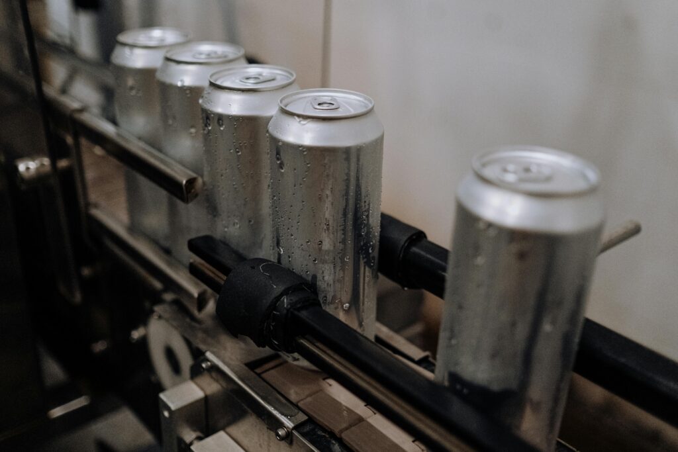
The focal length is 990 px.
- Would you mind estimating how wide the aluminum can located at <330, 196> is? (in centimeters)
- 5.9 cm
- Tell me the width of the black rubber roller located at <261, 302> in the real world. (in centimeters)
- 5.0 cm
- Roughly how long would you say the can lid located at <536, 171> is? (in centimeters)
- 5.7 cm
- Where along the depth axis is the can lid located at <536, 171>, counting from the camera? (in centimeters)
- 44.5 cm
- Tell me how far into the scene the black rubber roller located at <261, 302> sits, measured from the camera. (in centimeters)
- 52.9 cm
